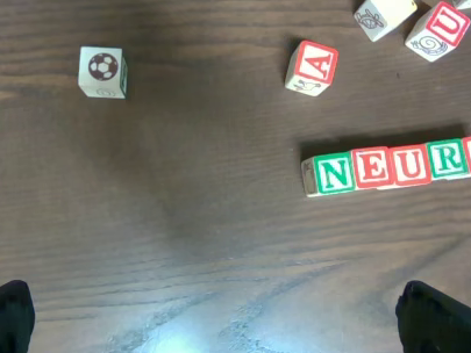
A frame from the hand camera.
Give the horizontal offset in the image from the fingertips to the cube near (386, 8). Use mm.
139 mm to the right.
How much approach distance remains between the fingertips and the cube near (386, 8)? Use mm.
253 mm.
